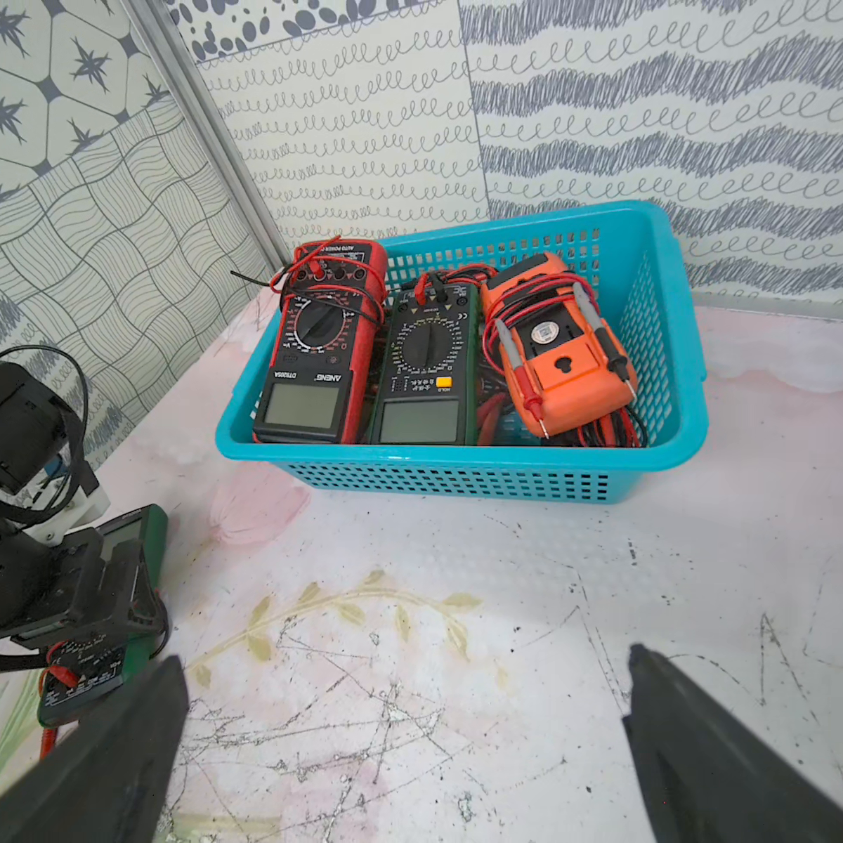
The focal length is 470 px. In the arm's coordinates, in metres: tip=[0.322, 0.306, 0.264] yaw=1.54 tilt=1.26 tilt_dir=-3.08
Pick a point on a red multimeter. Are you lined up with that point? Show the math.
Red multimeter: pixel (336, 273)
Spot straight below the gripper: (522, 836)
Offset right in the picture ≈ -0.083 m
Offset up in the picture ≈ 0.335 m
Picture right, in the arm's axes = (cos(yaw), sin(yaw)) = (cos(1.54), sin(1.54)) = (0.031, 1.000)
Picture up, in the arm's axes = (-sin(yaw), cos(yaw)) = (-1.000, 0.031)
Move = offset right · picture right + offset up · picture up = -0.083 · (0.031, 1.000) + 0.335 · (-1.000, 0.031) = (-0.338, -0.073) m
Goal = tip + move = (0.322, 0.306) + (-0.338, -0.073) = (-0.016, 0.233) m
Distance to move = √((-0.338)² + (-0.073)²) = 0.346 m
Lined up (within 0.02 m)? 0.346 ≥ 0.02, so no
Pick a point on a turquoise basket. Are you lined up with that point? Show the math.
Turquoise basket: pixel (612, 241)
Spot straight below the gripper: (522, 836)
Offset right in the picture ≈ 0.155 m
Offset up in the picture ≈ 0.373 m
Picture right, in the arm's axes = (cos(yaw), sin(yaw)) = (cos(1.54), sin(1.54)) = (0.031, 1.000)
Picture up, in the arm's axes = (-sin(yaw), cos(yaw)) = (-1.000, 0.031)
Move = offset right · picture right + offset up · picture up = 0.155 · (0.031, 1.000) + 0.373 · (-1.000, 0.031) = (-0.368, 0.167) m
Goal = tip + move = (0.322, 0.306) + (-0.368, 0.167) = (-0.046, 0.473) m
Distance to move = √((-0.368)² + 0.167²) = 0.404 m
Lined up (within 0.02 m)? 0.404 ≥ 0.02, so no
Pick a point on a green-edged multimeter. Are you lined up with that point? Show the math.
Green-edged multimeter: pixel (425, 399)
Spot straight below the gripper: (522, 836)
Offset right in the picture ≈ -0.026 m
Offset up in the picture ≈ 0.243 m
Picture right, in the arm's axes = (cos(yaw), sin(yaw)) = (cos(1.54), sin(1.54)) = (0.031, 1.000)
Picture up, in the arm's axes = (-sin(yaw), cos(yaw)) = (-1.000, 0.031)
Move = offset right · picture right + offset up · picture up = -0.026 · (0.031, 1.000) + 0.243 · (-1.000, 0.031) = (-0.244, -0.018) m
Goal = tip + move = (0.322, 0.306) + (-0.244, -0.018) = (0.078, 0.288) m
Distance to move = √((-0.244)² + (-0.018)²) = 0.245 m
Lined up (within 0.02 m)? 0.245 ≥ 0.02, so no
